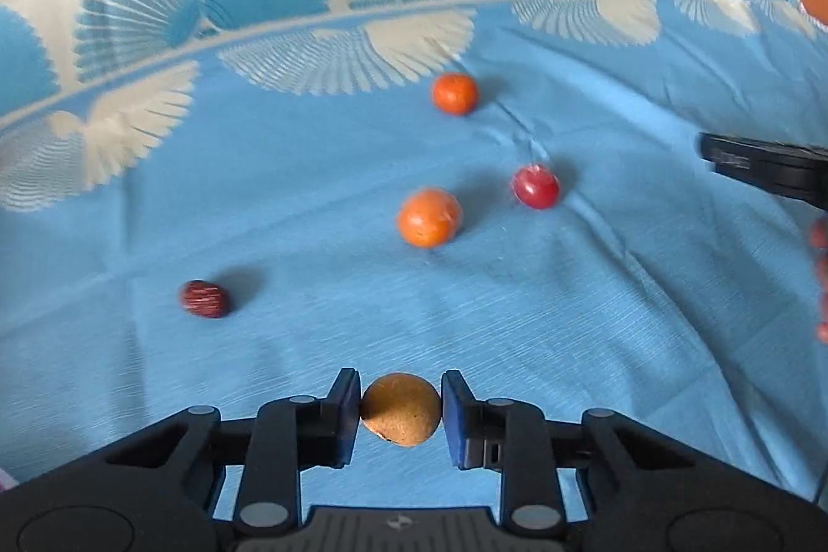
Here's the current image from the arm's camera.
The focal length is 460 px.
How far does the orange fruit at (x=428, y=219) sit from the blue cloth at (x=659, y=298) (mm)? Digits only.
157
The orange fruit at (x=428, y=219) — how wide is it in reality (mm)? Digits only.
40
